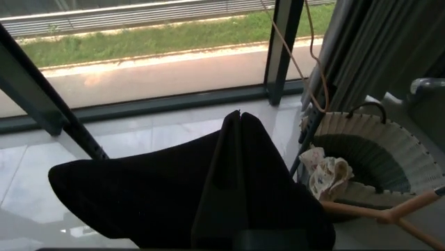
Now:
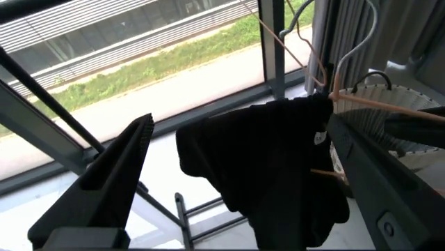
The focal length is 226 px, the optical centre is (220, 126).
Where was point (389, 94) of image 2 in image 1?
[381, 127]
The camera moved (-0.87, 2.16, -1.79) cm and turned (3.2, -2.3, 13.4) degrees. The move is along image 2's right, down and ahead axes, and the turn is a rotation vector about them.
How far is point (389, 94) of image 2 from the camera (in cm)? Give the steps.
Match in image 1: (381, 127)
Lens distortion: small
Corrected for the turn = (381, 127) rotated by (-3.2, 2.3, -13.4) degrees = (392, 100)
Disparity in y = 100 - 94 = 6 px, too small to triangulate
Depth by eye ~ 97.0 cm
